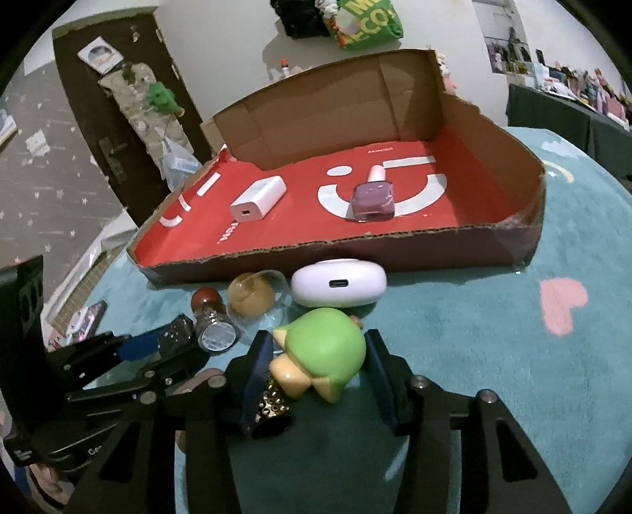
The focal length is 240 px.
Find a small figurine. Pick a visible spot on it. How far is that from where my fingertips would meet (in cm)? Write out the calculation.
Where the fingertips would meet: at (318, 341), depth ≈ 12.9 cm
Small figurine: at (323, 345), depth ≈ 9.7 cm
Forward = object depth − fingertip depth = 9.7 − 12.9 = -3.2 cm
Right of the fingertips ≈ 0.2 cm
Down from the fingertips ≈ -0.7 cm
Total distance = √(forward² + right² + down²) = √((-3.2)² + 0.2² + (-0.7)²) = 3.3 cm
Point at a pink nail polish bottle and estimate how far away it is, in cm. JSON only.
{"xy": [371, 199], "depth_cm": 18.0}
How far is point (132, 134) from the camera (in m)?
0.785
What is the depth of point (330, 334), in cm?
10.0
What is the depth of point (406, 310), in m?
0.130
